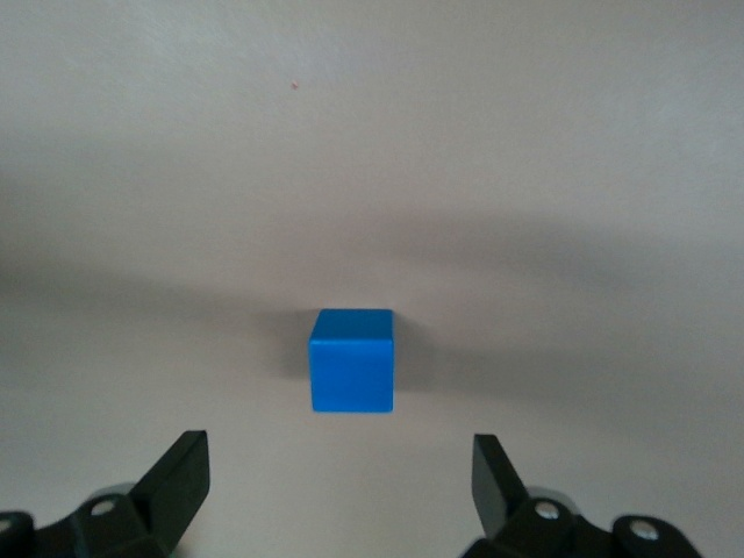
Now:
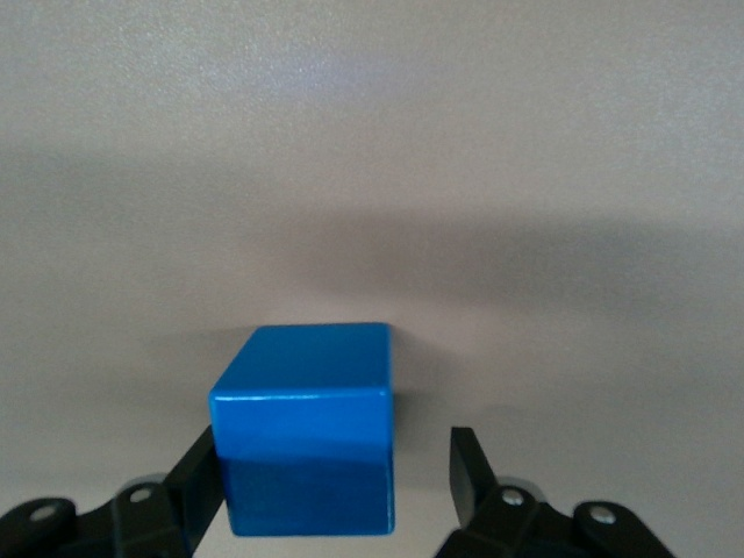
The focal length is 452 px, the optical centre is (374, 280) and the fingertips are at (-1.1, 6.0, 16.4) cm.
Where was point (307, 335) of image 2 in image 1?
[349, 314]
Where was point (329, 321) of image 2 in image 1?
[360, 307]
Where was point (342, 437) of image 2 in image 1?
[370, 363]
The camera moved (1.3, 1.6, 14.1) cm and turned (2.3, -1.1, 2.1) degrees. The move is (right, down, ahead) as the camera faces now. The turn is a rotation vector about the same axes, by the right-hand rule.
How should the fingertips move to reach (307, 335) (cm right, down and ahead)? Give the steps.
Match in image 1: (349, 314)
Lens distortion: small
With the camera's turn undone = (349, 314) rotated by (-2.3, 1.1, -2.1) degrees = (359, 333)
Disparity in x = 359 - 307 = 52 px
Pixels from centre = 359 - 374 = -15 px
Depth = (focal length · move right - pixels from centre · move ahead) / disparity = (452 · 1.3 - (-15) · 14.1) / 52 = (587.6 - (-211.5)) / 52 = 799.1 / 52 = 15.4 cm
Right of the camera = (x - centre x) · depth / focal length = (307 - 374) · 15.4 / 452 = -2.3 cm
Down from the camera = (y - centre y) · depth / focal length = (335 - 280) · 15.4 / 452 = 1.9 cm
Offset = (right, down, depth) - fingertips = (-2.3, 1.9, 15.4) - (-1.1, 6.0, 16.4) = (-1.2, -4.1, -1.0) cm
Between the fingers? no
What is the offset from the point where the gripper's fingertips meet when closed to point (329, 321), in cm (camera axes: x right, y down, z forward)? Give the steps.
Match in image 1: (360, 307)
Lens distortion: small
With the camera's turn undone = (360, 307) rotated by (-2.3, 1.1, -2.1) degrees = (370, 326)
Disparity in x = 370 - 329 = 41 px
Pixels from centre = 370 - 374 = -4 px
Depth = (focal length · move right - pixels from centre · move ahead) / disparity = (452 · 1.3 - (-4) · 14.1) / 41 = (587.6 - (-56.4)) / 41 = 644 / 41 = 15.7 cm
Right of the camera = (x - centre x) · depth / focal length = (329 - 374) · 15.7 / 452 = -1.6 cm
Down from the camera = (y - centre y) · depth / focal length = (321 - 280) · 15.7 / 452 = 1.4 cm
Offset = (right, down, depth) - fingertips = (-1.6, 1.4, 15.7) - (-1.1, 6.0, 16.4) = (-0.5, -4.6, -0.7) cm
Between the fingers? no
